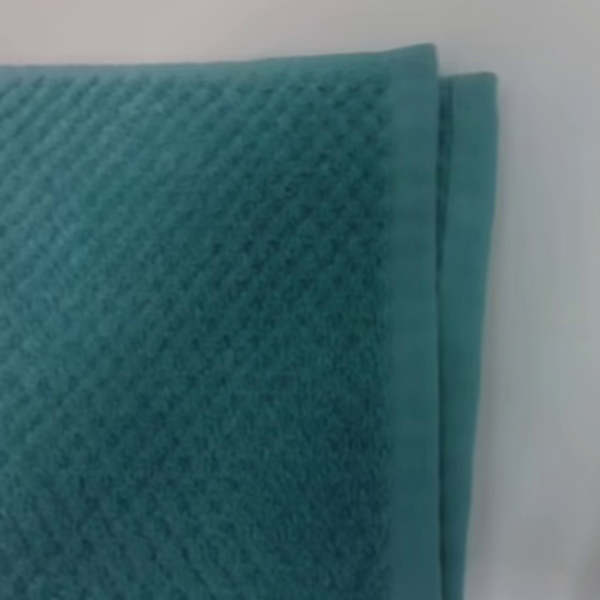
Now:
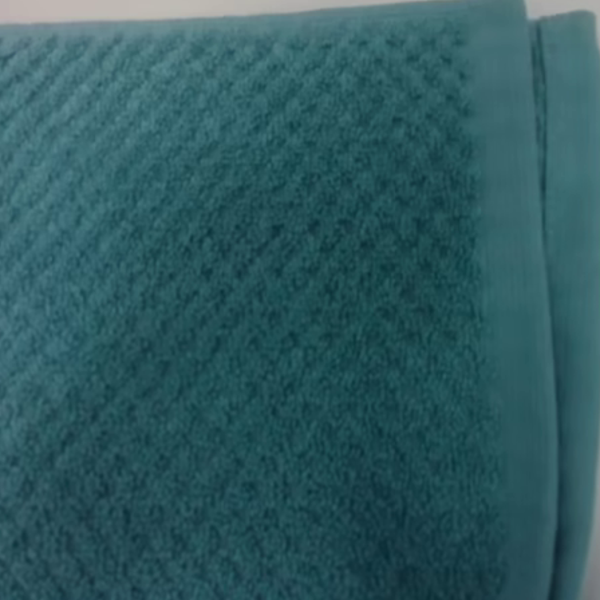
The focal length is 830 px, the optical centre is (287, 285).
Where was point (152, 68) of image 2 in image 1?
[120, 108]
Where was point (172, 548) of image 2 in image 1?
[117, 509]
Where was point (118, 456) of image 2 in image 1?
[77, 434]
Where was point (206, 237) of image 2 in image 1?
[159, 254]
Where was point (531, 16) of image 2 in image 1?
[442, 73]
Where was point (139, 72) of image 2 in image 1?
[110, 111]
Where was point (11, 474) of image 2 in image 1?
out of view
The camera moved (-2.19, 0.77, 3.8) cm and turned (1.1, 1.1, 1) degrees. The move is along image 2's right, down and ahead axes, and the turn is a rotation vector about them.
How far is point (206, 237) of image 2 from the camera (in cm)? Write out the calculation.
In image 1: (159, 254)
Lens distortion: small
Corrected for the turn = (159, 254) rotated by (-1.1, -1.1, -1) degrees = (142, 272)
Parallax in x = 142 - 206 = -64 px
Pixels from centre = 142 - 287 = -145 px
Depth = (focal length * move right - pixels from centre * move ahead) / parallax = (830 * (-2.19) - (-145) * 3.8) / (-64) = (-1817.7 - (-551)) / (-64) = -1266.7 / (-64) = 19.8 cm
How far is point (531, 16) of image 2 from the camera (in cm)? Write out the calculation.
In image 1: (442, 73)
Lens distortion: small
Corrected for the turn = (442, 73) rotated by (-1.1, -1.1, -1) degrees = (421, 88)
Parallax in x = 421 - 531 = -110 px
Pixels from centre = 421 - 287 = 134 px
Depth = (focal length * move right - pixels from centre * move ahead) / parallax = (830 * (-2.19) - 134 * 3.8) / (-110) = (-1817.7 - 509.2) / (-110) = -2326.9 / (-110) = 21.2 cm
